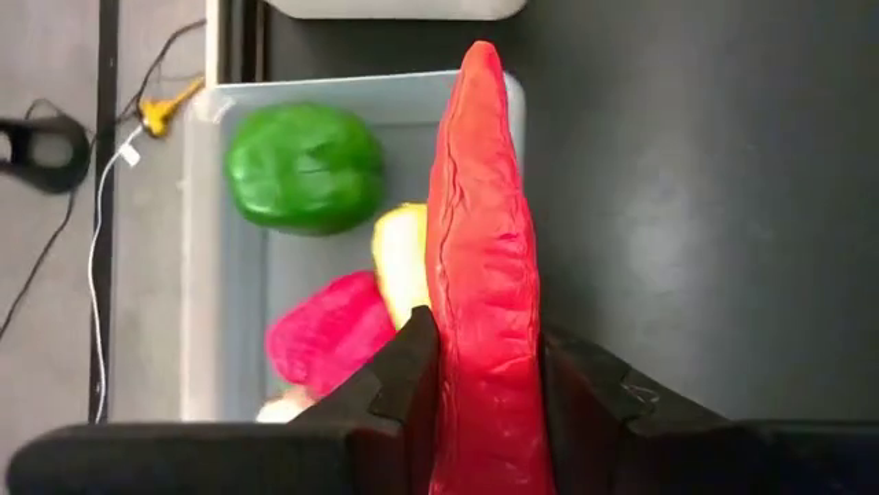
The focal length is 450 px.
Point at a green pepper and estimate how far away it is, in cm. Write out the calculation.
Pixel: (305, 168)
Edge pixels: (224, 169), (382, 169)
Span in pixels = 382 - 224 = 158 px
Physical span: about 8.5 cm
Distance = focal length * physical span / span in pixels = 450 * 8.5 / 158 = 24.2 cm
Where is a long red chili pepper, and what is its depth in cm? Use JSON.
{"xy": [481, 261], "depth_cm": 8.9}
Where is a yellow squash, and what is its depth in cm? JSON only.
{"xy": [400, 255], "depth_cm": 21.8}
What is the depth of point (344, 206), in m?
0.244
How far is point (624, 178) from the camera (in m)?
0.265
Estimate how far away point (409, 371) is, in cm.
7.3
